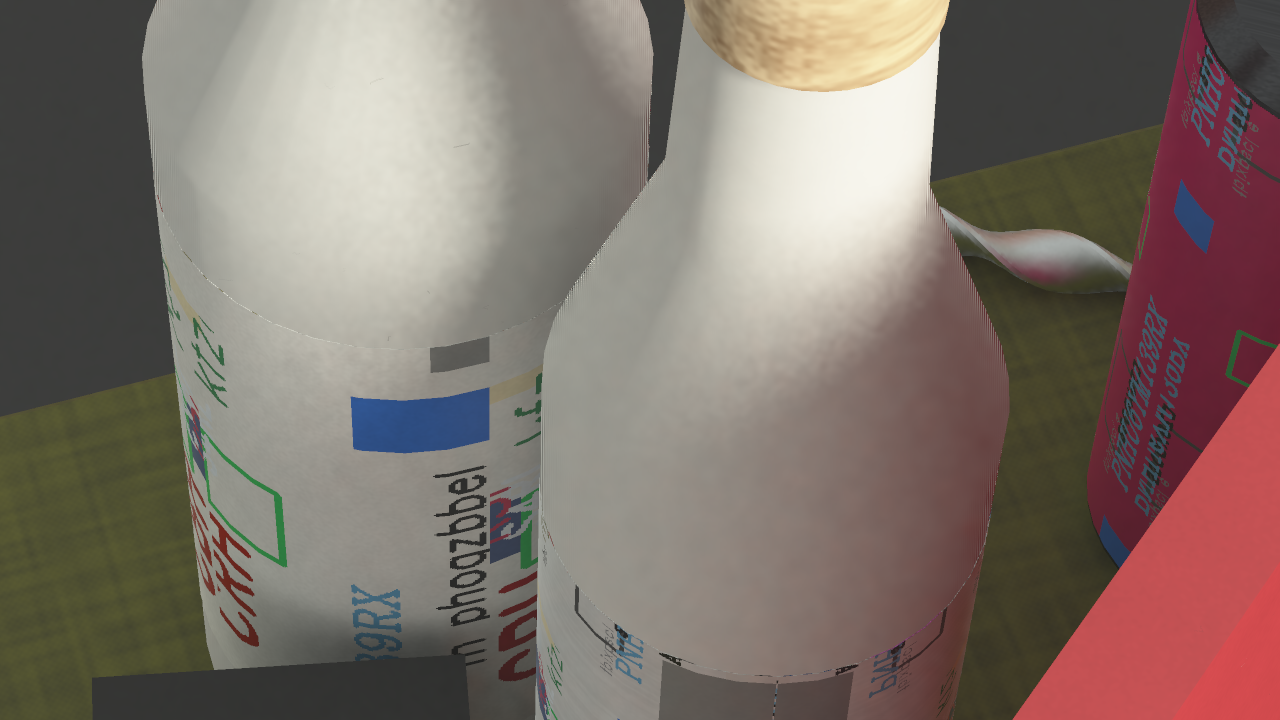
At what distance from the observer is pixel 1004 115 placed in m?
1.765

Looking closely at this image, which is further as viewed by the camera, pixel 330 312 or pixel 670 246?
pixel 330 312

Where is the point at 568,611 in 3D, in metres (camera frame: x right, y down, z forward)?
(-0.009, 0.033, 0.516)

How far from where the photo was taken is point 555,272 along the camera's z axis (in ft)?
1.710

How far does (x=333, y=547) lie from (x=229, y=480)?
18mm

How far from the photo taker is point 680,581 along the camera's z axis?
487mm

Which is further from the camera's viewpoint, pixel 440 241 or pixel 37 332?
pixel 37 332

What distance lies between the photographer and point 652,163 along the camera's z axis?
1742 millimetres

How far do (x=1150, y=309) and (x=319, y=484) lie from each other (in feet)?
0.437

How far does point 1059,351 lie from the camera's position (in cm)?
67.5

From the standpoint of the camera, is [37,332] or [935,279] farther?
[37,332]

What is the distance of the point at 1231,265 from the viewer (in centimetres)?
56.8

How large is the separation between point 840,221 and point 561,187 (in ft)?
0.232

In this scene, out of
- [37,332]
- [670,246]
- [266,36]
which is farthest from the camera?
[37,332]

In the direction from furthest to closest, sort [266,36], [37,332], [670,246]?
[37,332] > [266,36] > [670,246]

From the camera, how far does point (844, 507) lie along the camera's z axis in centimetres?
47.7

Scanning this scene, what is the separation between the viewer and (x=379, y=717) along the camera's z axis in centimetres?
56.5

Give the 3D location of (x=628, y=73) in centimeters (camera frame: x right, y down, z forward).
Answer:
(-0.2, -3.8, 51.9)

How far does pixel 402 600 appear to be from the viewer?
0.573m

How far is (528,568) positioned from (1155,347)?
0.103 meters

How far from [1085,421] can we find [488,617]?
133 millimetres

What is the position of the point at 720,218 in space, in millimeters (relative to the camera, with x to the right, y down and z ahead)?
(9, -16, 452)

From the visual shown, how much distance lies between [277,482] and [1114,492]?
15.0 cm
